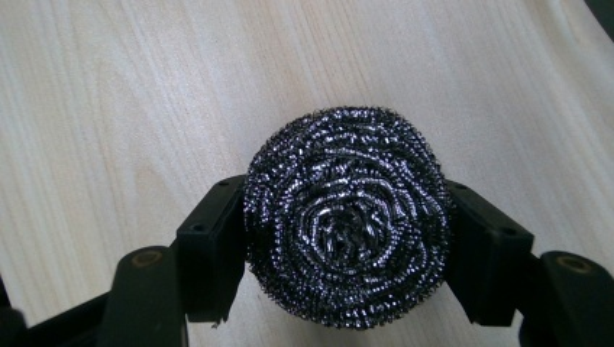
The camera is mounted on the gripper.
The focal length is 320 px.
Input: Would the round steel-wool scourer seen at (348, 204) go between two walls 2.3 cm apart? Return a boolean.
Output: false
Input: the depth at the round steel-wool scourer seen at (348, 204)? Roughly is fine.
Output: about 6 cm
